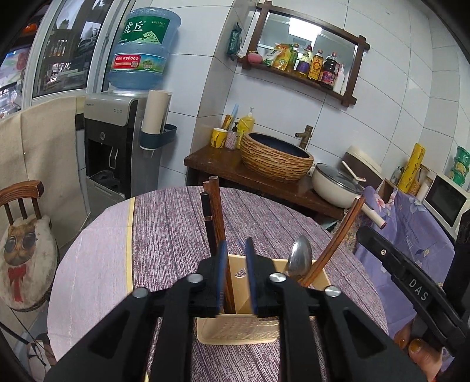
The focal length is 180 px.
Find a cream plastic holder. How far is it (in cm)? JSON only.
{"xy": [235, 328], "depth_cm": 15.1}
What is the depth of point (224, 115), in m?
1.09
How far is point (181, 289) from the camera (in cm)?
6.1
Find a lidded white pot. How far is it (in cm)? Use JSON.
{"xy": [335, 182], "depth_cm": 69.5}
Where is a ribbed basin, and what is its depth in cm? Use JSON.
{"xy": [276, 155], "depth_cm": 72.4}
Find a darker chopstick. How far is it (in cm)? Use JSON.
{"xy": [207, 217], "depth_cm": 14.9}
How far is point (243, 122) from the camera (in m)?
1.02
